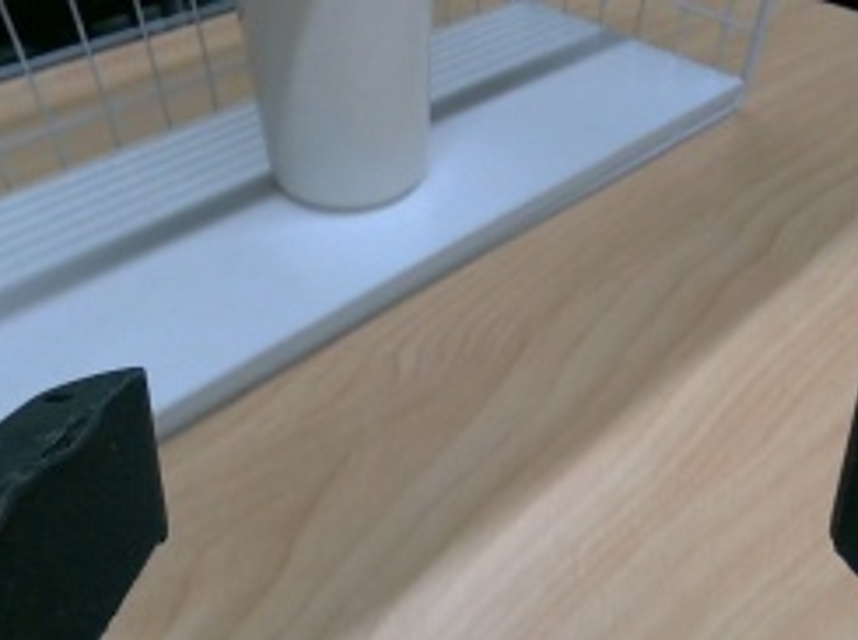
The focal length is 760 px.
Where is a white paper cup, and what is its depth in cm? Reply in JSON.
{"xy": [337, 50], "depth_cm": 25.3}
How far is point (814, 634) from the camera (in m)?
0.202
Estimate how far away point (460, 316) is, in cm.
28.5
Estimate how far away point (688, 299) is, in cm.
29.3
